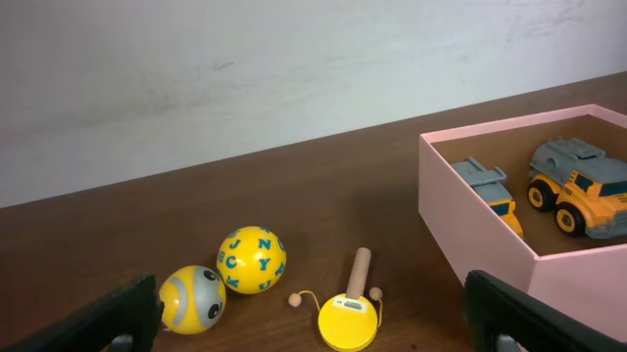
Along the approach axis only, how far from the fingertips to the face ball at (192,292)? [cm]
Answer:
12.1 cm
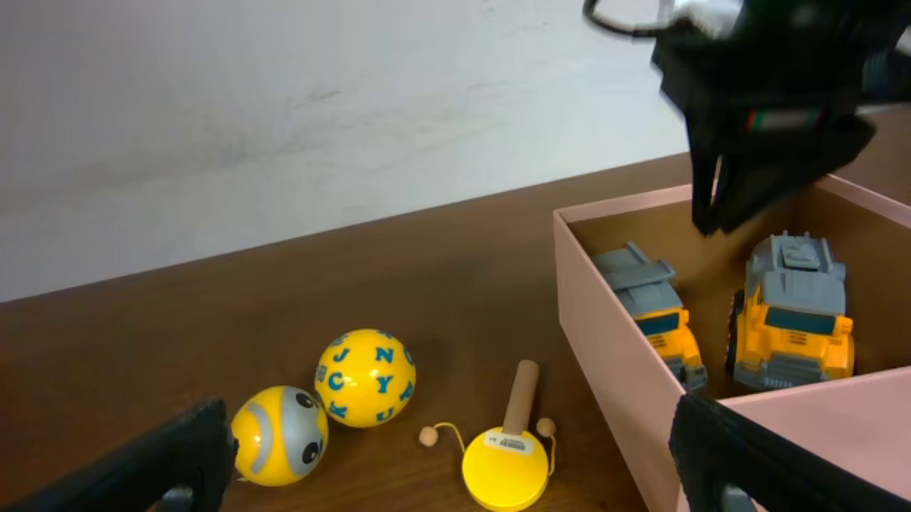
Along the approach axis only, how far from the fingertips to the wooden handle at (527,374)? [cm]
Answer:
17.6 cm
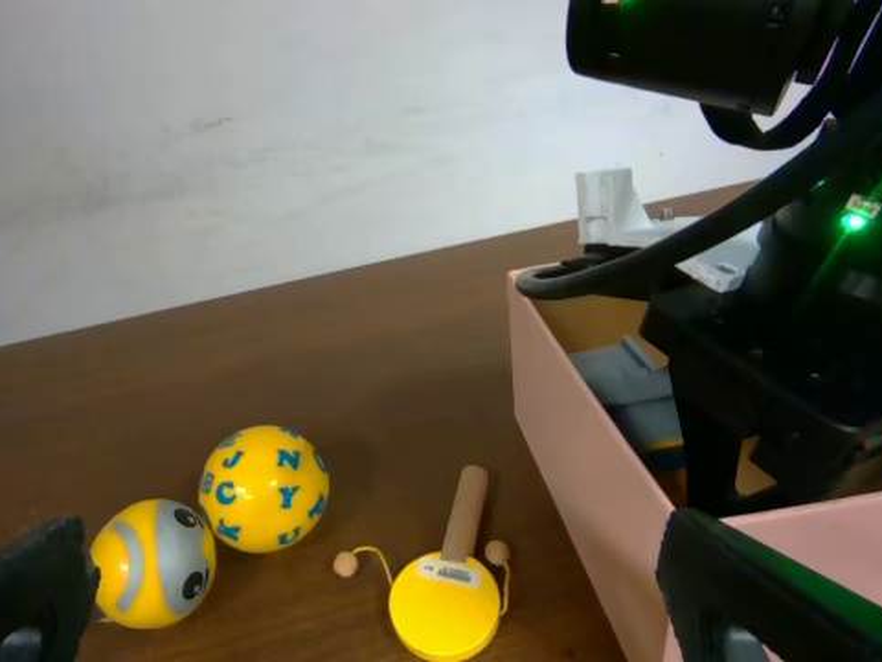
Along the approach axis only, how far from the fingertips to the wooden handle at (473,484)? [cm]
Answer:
17.6 cm
